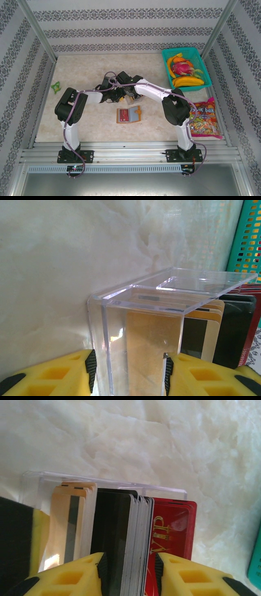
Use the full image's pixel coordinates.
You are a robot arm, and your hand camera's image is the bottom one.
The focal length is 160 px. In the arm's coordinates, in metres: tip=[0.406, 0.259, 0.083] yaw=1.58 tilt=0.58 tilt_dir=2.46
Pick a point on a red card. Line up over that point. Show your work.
Red card: at (173, 527)
Going straight down, the gripper lands at: (131, 560)
Offset right in the image ≈ 0.032 m
Offset up in the image ≈ 0.017 m
Image right, in the arm's axes = (cos(yaw), sin(yaw)) = (cos(1.58), sin(1.58)) = (-0.009, 1.000)
Image up, in the arm's axes = (-sin(yaw), cos(yaw)) = (-1.000, -0.009)
Move = offset right × image right + offset up × image up = 0.032 × (-0.009, 1.000) + 0.017 × (-1.000, -0.009) = (-0.017, 0.032) m
Goal = tip + move = (0.406, 0.259) + (-0.017, 0.032) = (0.389, 0.291) m
Length of the move = √((-0.017)² + 0.032²) = 0.036 m
Already lined up (within 0.02 m)? 0.036 ≥ 0.02, so no
